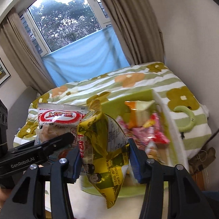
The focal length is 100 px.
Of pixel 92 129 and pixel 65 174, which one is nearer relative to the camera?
pixel 65 174

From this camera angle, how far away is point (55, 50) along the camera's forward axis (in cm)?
129.9

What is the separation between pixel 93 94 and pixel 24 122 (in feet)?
3.606

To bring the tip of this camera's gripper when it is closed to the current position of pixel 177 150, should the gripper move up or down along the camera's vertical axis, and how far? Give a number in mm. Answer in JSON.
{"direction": "down", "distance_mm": 56}

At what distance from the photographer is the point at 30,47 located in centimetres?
98.5

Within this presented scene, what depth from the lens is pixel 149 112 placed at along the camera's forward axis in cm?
35.3

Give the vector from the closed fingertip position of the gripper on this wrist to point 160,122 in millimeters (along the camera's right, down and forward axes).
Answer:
(178, -1, 193)

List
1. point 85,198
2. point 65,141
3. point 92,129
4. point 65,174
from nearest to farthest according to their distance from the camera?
point 65,174 < point 92,129 < point 65,141 < point 85,198

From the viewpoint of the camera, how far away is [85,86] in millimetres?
1245

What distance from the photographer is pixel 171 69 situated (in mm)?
1147

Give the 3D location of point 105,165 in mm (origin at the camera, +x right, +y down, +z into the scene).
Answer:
(-3, 56, 92)

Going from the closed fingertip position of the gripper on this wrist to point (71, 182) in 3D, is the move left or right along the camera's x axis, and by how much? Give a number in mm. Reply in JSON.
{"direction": "left", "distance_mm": 25}

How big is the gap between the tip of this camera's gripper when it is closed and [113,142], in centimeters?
3.3

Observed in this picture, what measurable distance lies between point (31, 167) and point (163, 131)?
13.70 inches

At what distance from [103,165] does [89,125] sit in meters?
0.044

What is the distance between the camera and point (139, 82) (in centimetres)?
96.4

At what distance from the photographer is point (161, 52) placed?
118.0cm

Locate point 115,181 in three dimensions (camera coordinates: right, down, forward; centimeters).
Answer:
(0.7, 7.5, 9.0)

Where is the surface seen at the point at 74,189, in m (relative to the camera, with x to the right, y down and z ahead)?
(-0.136, 0.322, 0.303)

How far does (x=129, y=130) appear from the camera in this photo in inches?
15.69

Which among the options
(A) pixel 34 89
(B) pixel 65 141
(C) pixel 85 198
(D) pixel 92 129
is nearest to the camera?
(D) pixel 92 129

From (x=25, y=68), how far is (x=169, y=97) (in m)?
2.004

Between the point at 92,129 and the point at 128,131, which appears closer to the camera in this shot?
the point at 92,129

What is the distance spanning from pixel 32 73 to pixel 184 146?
2.041m

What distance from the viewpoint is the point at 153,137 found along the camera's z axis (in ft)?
0.940

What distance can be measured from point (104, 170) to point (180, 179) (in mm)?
72

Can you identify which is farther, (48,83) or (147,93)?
(48,83)
